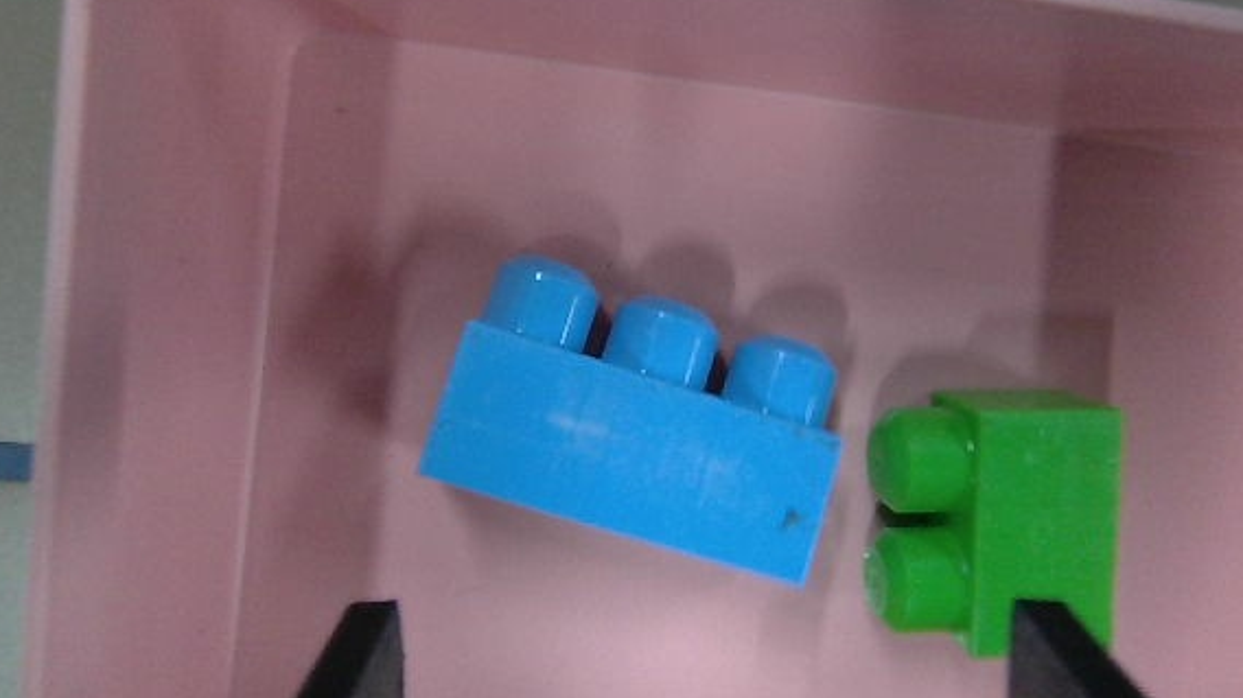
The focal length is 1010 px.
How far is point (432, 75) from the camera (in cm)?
26.1
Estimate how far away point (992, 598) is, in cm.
25.0
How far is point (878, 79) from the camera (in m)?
0.246
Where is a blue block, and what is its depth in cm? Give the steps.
Position in the image: (613, 443)
Edges: (456, 359), (834, 472)
Span in the image = sqrt((834 - 456)^2 + (472 - 359)^2) = 395 px
Actual span: about 9.3 cm
Depth = focal length * actual span / span in the image = 1010 * 9.3 / 395 = 23.8 cm
